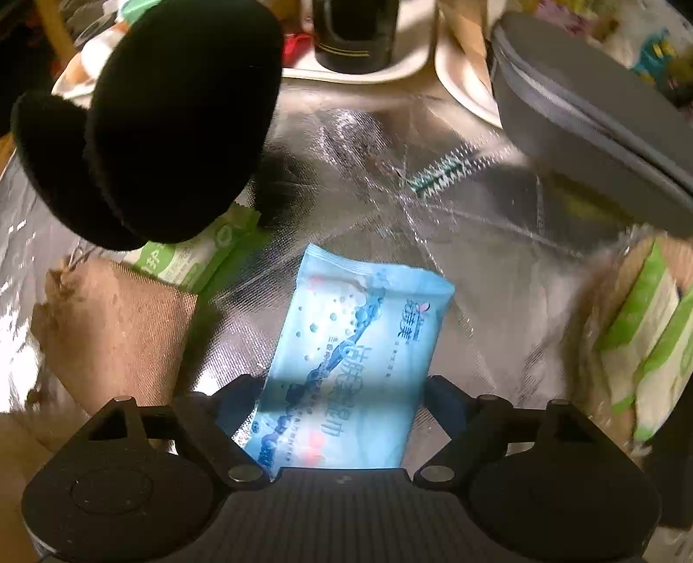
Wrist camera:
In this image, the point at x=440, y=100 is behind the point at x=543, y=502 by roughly 177mm.
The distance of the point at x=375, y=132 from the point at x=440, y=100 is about 66mm.
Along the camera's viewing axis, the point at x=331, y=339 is 137mm out.
